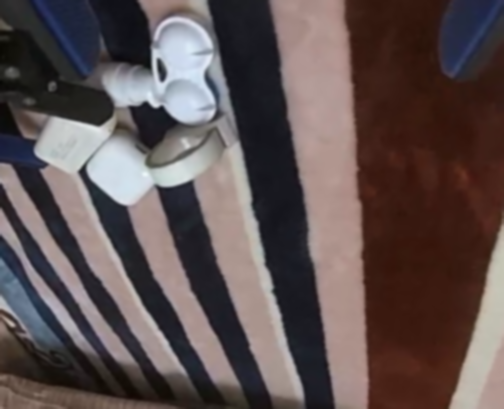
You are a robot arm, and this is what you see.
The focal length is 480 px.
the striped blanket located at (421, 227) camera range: 24.0 centimetres
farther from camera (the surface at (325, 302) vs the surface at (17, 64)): the surface at (325, 302)
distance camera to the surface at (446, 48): 11.0 centimetres
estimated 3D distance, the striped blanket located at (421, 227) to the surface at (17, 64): 21.0 centimetres
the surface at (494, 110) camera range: 18.1 centimetres
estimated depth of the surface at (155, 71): 23.1 centimetres
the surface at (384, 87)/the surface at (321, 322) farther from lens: the surface at (321, 322)
